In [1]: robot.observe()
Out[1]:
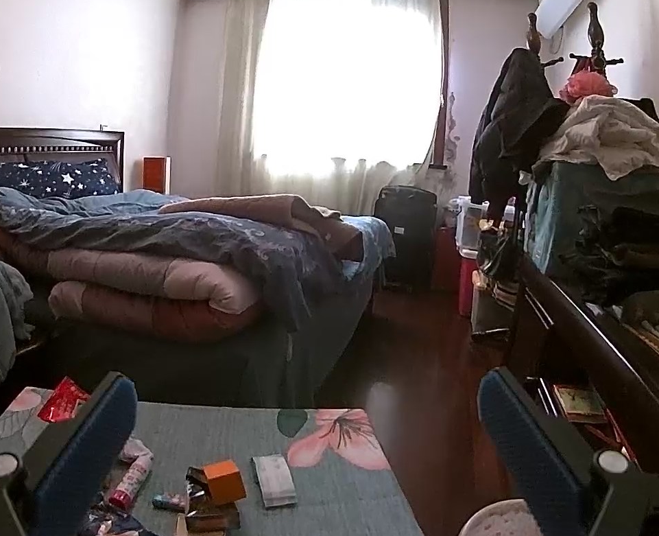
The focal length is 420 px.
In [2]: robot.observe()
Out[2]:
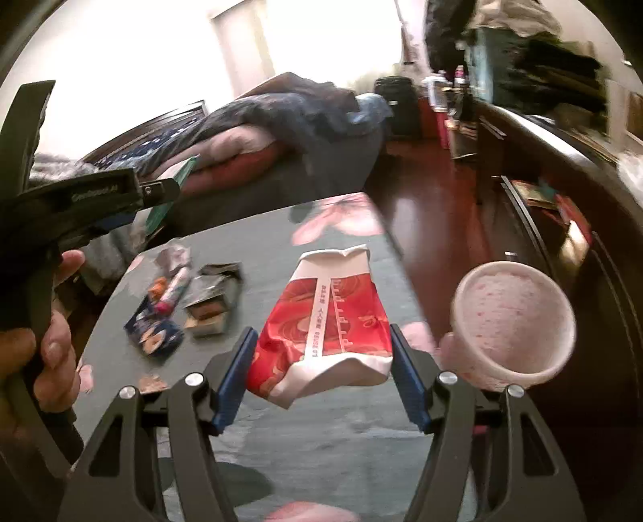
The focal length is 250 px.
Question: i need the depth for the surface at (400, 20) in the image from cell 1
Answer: I'd say 2924 mm.

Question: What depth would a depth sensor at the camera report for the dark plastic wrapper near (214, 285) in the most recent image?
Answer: I'd say 286 mm.

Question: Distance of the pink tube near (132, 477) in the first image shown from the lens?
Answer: Maybe 406 mm.

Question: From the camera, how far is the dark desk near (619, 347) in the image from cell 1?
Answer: Around 616 mm.

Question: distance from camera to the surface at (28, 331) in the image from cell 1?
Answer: That's 869 mm.

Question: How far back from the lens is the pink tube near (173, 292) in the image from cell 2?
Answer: I'd estimate 324 mm.

